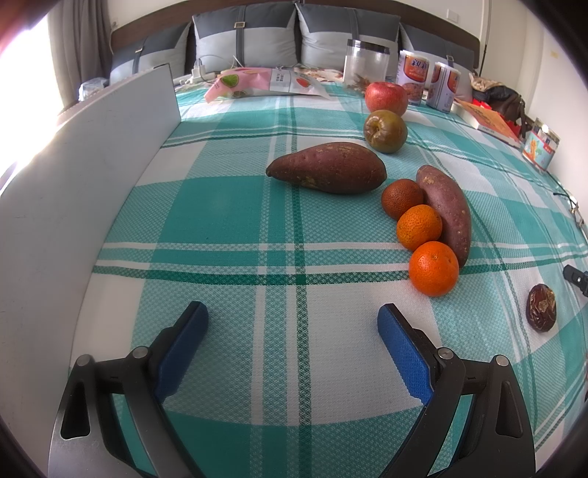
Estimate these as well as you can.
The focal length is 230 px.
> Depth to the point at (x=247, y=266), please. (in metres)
0.129 metres
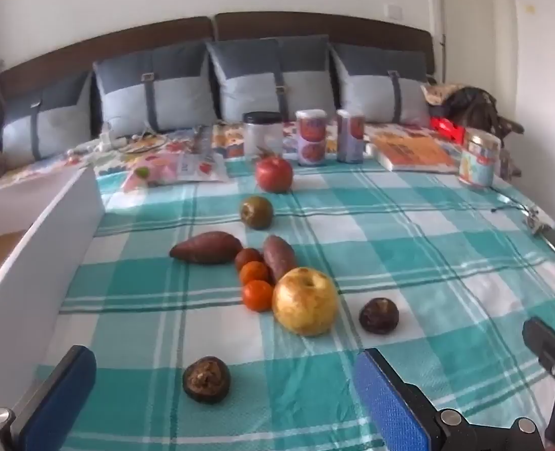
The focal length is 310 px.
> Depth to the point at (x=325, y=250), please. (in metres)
0.400 metres
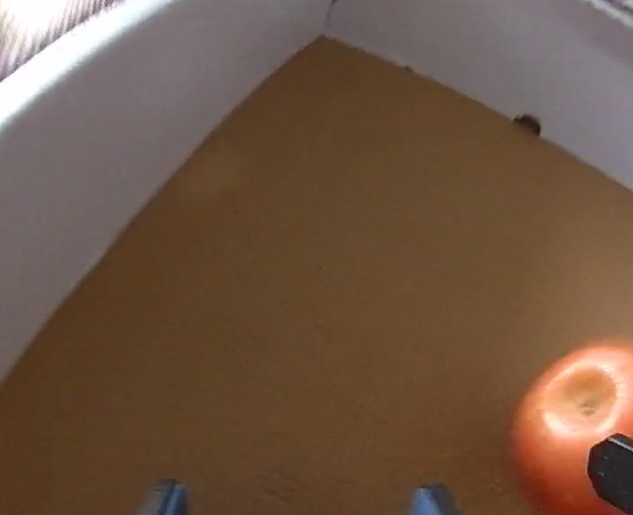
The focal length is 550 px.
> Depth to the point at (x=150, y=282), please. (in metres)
0.208 metres
